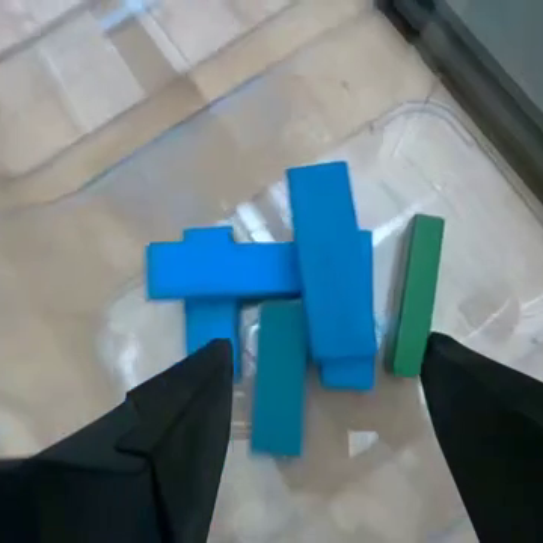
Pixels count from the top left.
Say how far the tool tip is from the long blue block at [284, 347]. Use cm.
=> 12.4 cm from the fingertips.
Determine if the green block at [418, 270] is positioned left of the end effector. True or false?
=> false
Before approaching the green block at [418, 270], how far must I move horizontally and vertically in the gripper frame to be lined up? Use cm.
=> Shift 5.1 cm to the right and 2.3 cm down.
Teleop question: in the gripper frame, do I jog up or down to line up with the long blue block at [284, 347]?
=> Move the gripper down.
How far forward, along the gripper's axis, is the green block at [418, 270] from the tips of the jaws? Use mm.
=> About 118 mm, forward only.
